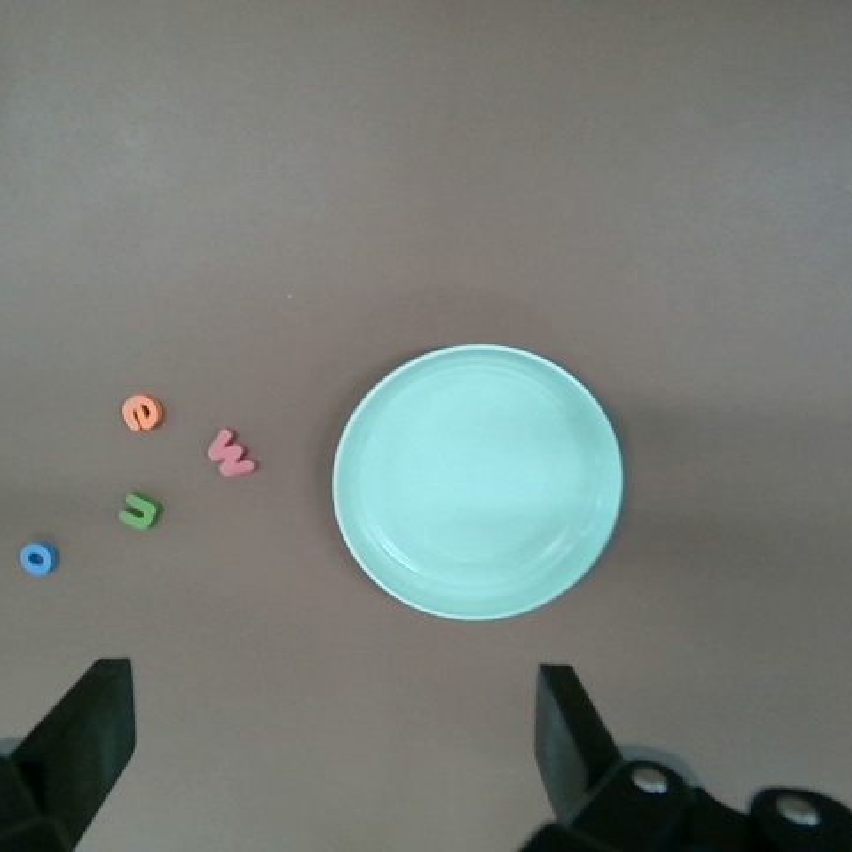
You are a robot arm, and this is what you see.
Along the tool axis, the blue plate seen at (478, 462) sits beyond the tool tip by 326 millimetres.
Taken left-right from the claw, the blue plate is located 79 millimetres to the right.
